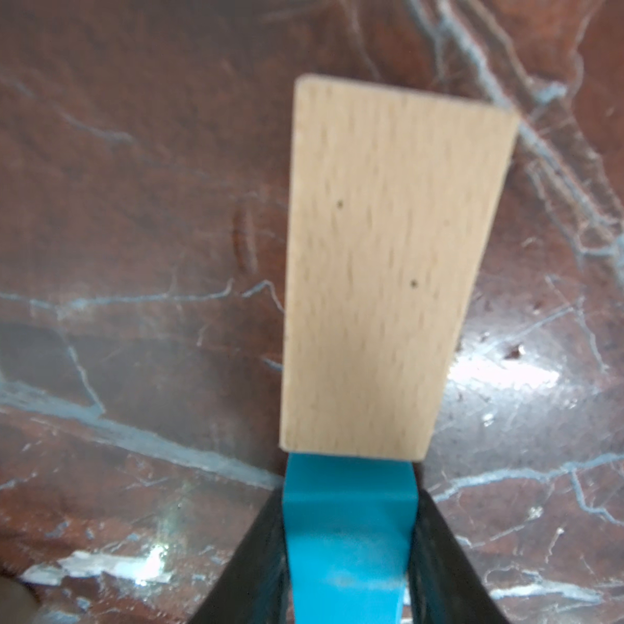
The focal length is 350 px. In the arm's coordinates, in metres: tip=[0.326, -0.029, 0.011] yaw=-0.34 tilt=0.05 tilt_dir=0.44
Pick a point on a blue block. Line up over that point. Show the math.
Blue block: pixel (347, 480)
Spot straight below the gripper: (350, 508)
Error right in the image ≈ -0.001 m
Error up in the image ≈ 0.021 m
Image right, in the arm's axes = (cos(yaw), sin(yaw)) = (cos(-0.34), sin(-0.34)) = (0.943, -0.333)
Image up, in the arm's axes = (-sin(yaw), cos(yaw)) = (0.333, 0.943)
Move = error right · image right + error up · image up = -0.001 · (0.943, -0.333) + 0.021 · (0.333, 0.943) = (0.006, 0.020) m
Goal = tip + move = (0.326, -0.029) + (0.006, 0.020) = (0.332, -0.009) m
Distance to move = √(0.006² + 0.020²) = 0.021 m
Lined up to begin with (within 0.02 m)? 0.021 ≥ 0.02, so no
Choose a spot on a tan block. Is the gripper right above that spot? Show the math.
Tan block: pixel (387, 270)
Spot straight below the gripper: (350, 508)
Error right in the image ≈ 0.005 m
Error up in the image ≈ 0.069 m
Image right, in the arm's axes = (cos(yaw), sin(yaw)) = (cos(-0.34), sin(-0.34)) = (0.943, -0.333)
Image up, in the arm's axes = (-sin(yaw), cos(yaw)) = (0.333, 0.943)
Move = error right · image right + error up · image up = 0.005 · (0.943, -0.333) + 0.069 · (0.333, 0.943) = (0.028, 0.063) m
Goal = tip + move = (0.326, -0.029) + (0.028, 0.063) = (0.354, 0.034) m
Distance to move = √(0.028² + 0.063²) = 0.069 m
Lined up (within 0.02 m)? 0.069 ≥ 0.02, so no
